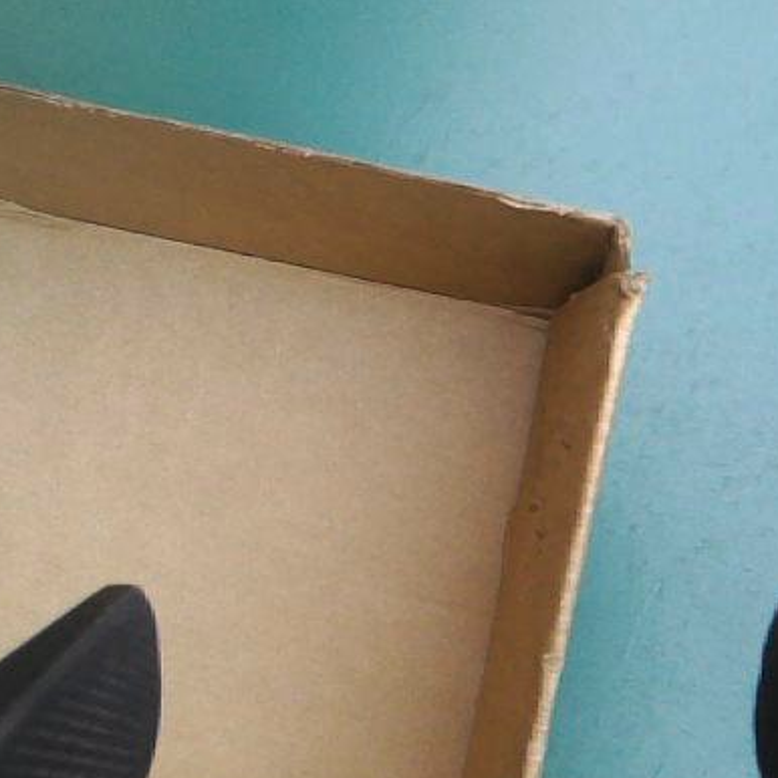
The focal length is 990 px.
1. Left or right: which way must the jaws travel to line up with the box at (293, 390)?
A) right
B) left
B)
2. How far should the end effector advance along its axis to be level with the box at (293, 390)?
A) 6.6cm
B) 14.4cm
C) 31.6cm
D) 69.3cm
B)
